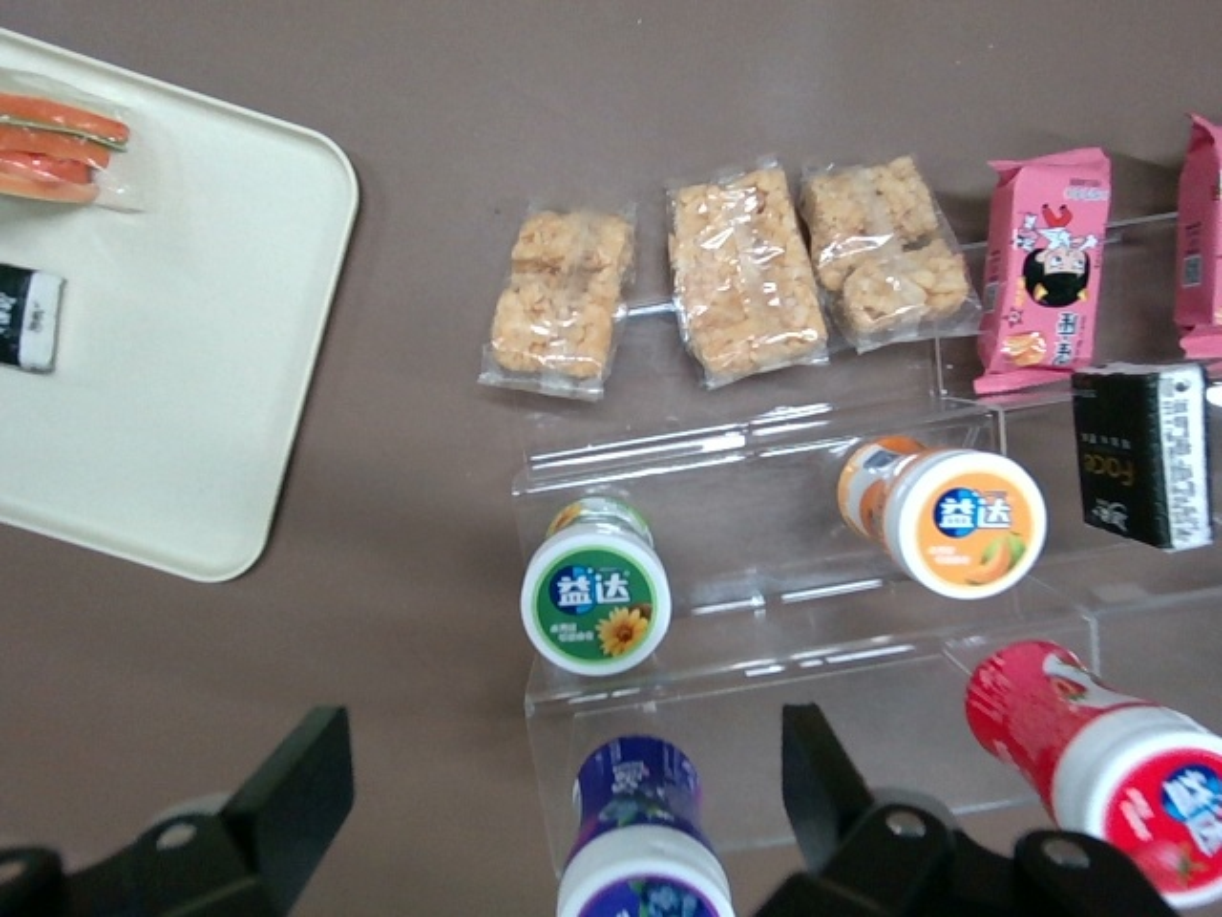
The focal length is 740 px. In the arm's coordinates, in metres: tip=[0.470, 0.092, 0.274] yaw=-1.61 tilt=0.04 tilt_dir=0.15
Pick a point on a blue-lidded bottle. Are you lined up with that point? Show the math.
Blue-lidded bottle: pixel (638, 841)
Spot straight below the gripper: (596, 578)
Error right in the image ≈ 0.013 m
Error up in the image ≈ -0.069 m
Image right, in the arm's axes = (cos(yaw), sin(yaw)) = (cos(-1.61), sin(-1.61)) = (-0.039, -0.999)
Image up, in the arm's axes = (-sin(yaw), cos(yaw)) = (0.999, -0.039)
Move = error right × image right + error up × image up = 0.013 × (-0.039, -0.999) + (-0.069) × (0.999, -0.039) = (-0.069, -0.010) m
Goal = tip + move = (0.470, 0.092) + (-0.069, -0.010) = (0.401, 0.082) m
Length of the move = √((-0.069)² + (-0.010)²) = 0.070 m
Lined up (within 0.02 m)? 0.070 ≥ 0.02, so no
